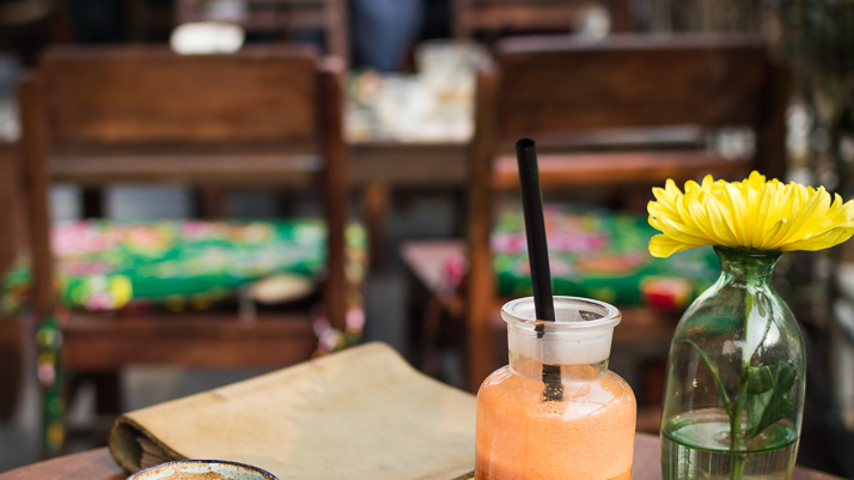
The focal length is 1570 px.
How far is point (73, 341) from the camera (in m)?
1.511
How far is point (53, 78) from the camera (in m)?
1.392
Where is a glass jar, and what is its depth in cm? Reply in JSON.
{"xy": [553, 460], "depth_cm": 70.0}
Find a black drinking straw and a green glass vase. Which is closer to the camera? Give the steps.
Black drinking straw: at (538, 254), depth ≈ 70.2 cm
Green glass vase: at (731, 409), depth ≈ 77.4 cm
Compare the depths: 70.2 < 77.4
Answer: black drinking straw
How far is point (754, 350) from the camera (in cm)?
76.5
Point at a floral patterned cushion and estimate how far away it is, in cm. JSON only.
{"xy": [176, 260], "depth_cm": 163.5}
